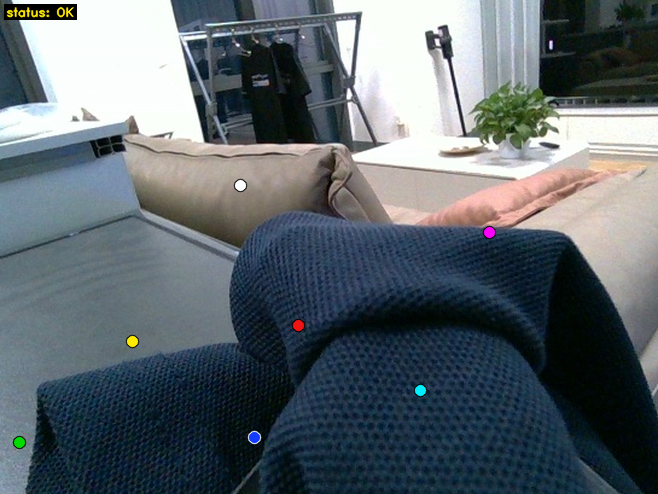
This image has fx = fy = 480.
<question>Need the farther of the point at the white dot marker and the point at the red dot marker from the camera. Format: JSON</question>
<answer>{"answer": "point at the white dot marker"}</answer>
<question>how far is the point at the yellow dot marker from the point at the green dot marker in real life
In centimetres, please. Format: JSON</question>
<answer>{"answer_cm": 8.7}</answer>
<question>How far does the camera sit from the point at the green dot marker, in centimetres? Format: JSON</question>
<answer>{"answer_cm": 22.3}</answer>
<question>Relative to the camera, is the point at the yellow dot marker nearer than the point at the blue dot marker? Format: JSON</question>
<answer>{"answer": false}</answer>
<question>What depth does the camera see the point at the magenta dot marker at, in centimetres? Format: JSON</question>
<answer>{"answer_cm": 7.7}</answer>
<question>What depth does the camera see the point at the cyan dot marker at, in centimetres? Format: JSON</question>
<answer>{"answer_cm": 6.0}</answer>
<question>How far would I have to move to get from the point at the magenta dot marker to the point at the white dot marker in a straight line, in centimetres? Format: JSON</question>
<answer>{"answer_cm": 70.4}</answer>
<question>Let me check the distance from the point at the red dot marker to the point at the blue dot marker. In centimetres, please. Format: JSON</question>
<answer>{"answer_cm": 3.0}</answer>
